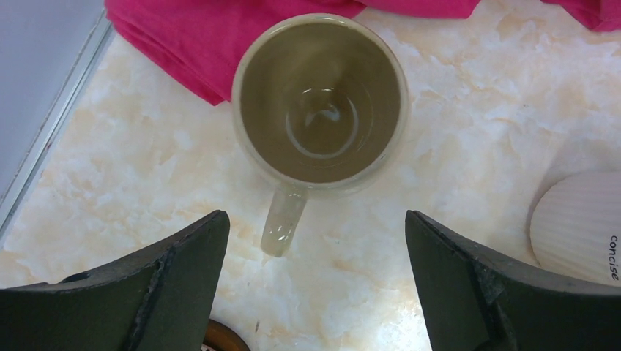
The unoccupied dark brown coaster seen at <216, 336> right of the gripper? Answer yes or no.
no
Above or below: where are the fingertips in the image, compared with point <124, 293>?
The fingertips appear above point <124, 293> in the image.
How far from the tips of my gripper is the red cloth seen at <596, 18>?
Roughly 0.245 m.
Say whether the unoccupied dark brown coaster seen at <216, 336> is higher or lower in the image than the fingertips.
In the image, the unoccupied dark brown coaster seen at <216, 336> appears lower than the fingertips.
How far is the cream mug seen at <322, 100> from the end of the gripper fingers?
Close to 0.114 m.
